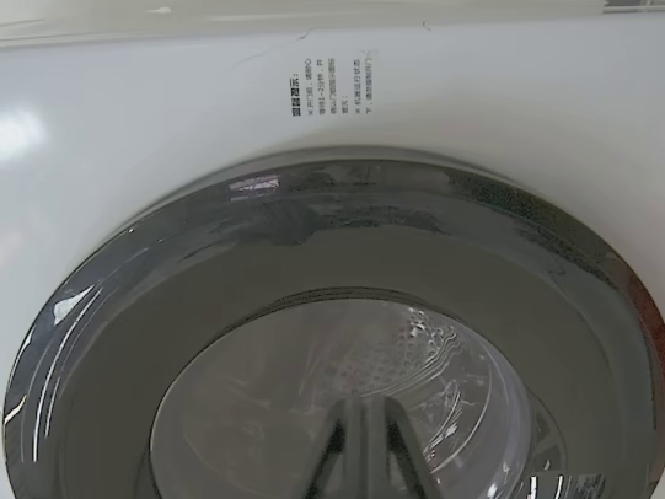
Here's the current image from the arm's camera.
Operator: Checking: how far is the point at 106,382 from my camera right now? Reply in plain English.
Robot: It's about 42 centimeters away.
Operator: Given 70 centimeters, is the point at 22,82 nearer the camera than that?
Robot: yes
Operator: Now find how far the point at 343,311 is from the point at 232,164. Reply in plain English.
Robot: The distance is about 14 centimeters.
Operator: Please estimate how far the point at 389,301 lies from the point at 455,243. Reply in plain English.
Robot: That's roughly 6 centimeters.
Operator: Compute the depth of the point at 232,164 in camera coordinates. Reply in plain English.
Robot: 40 centimeters, roughly.
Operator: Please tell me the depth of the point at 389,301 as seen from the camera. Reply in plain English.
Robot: It's 42 centimeters away.
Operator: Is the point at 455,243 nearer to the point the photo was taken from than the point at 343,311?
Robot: yes
